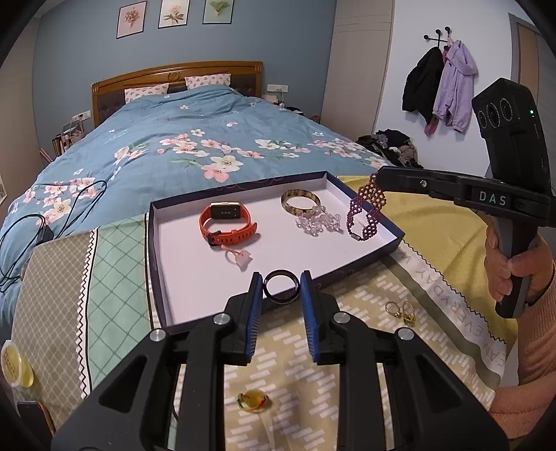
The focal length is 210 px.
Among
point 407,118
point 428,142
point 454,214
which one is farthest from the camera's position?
point 407,118

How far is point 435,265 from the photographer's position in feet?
0.83

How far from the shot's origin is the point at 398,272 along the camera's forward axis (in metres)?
0.24

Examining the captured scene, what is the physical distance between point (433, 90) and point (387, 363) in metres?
1.76

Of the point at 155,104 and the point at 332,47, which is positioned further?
the point at 332,47

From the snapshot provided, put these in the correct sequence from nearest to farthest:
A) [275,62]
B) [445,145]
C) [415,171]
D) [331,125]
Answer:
[415,171] → [445,145] → [275,62] → [331,125]

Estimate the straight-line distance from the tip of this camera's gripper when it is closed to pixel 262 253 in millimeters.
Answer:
119

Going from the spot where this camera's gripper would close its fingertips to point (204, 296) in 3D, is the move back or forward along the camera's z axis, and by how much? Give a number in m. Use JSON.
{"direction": "forward", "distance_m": 0.063}

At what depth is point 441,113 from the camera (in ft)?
3.42

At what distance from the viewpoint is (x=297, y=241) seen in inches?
10.56

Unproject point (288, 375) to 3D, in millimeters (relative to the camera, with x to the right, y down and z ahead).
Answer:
(7, 125, 143)

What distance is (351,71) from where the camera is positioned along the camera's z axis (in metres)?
1.82

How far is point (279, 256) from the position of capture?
247 mm

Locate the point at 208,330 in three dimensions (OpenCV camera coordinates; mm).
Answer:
(-27, 40, 69)

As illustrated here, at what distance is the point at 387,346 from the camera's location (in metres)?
0.06

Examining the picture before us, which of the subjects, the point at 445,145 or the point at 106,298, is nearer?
the point at 106,298

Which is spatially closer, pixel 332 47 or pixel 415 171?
pixel 415 171

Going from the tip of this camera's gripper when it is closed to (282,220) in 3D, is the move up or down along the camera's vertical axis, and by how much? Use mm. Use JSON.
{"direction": "up", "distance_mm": 39}

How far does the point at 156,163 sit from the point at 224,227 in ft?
1.24

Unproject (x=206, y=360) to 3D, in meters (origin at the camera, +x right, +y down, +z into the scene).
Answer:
(-0.024, 0.044, 0.055)

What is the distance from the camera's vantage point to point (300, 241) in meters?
0.27

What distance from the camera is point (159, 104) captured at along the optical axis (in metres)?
1.34

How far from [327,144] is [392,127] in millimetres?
1213

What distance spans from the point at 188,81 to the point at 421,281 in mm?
2164

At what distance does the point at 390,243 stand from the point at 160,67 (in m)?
2.30

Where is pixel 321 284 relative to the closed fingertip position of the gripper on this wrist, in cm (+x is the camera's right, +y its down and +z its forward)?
(4.2, 2.6, 7.4)

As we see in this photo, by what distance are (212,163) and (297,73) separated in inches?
87.31
